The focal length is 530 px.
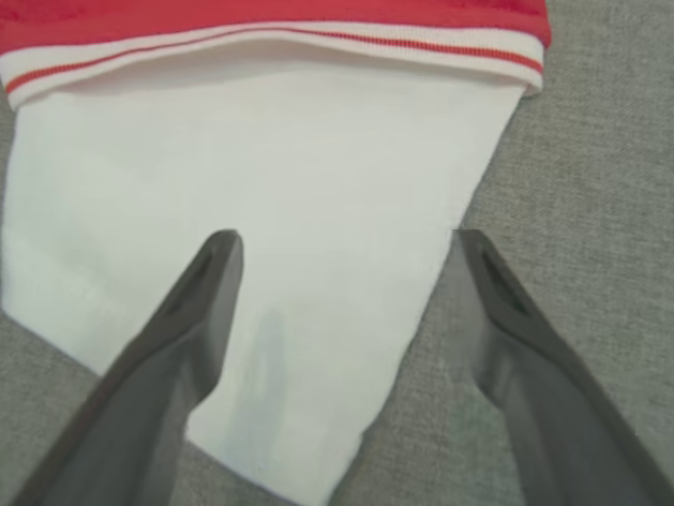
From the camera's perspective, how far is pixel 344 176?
5.52 inches

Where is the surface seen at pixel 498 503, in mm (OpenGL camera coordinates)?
(34, -52, -116)

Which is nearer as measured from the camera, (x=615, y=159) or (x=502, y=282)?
(x=502, y=282)

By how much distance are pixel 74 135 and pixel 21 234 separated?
3.2cm

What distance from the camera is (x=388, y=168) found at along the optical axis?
140 millimetres

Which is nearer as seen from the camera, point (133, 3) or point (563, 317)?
point (563, 317)

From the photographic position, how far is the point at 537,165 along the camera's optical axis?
5.47 inches

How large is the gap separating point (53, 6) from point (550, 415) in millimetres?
186

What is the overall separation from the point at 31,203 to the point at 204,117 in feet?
0.177

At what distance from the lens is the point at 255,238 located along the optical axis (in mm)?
138

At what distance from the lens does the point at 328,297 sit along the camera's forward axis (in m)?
0.131

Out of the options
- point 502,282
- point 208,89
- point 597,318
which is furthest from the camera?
point 208,89

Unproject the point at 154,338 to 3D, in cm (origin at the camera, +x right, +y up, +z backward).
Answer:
(-2.6, -1.2, -7.7)

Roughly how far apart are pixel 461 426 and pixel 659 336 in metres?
0.050

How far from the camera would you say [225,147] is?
14.8cm

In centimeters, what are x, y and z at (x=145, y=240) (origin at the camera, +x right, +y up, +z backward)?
(-5.2, 0.3, -14.1)

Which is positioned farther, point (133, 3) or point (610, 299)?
point (133, 3)

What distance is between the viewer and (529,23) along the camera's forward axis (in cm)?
14.7

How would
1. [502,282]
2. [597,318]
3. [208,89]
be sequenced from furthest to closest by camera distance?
[208,89]
[597,318]
[502,282]

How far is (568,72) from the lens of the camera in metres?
0.148

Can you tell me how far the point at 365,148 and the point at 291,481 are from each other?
83mm

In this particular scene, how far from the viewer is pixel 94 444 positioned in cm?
6.2

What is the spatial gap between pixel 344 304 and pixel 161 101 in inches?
3.24
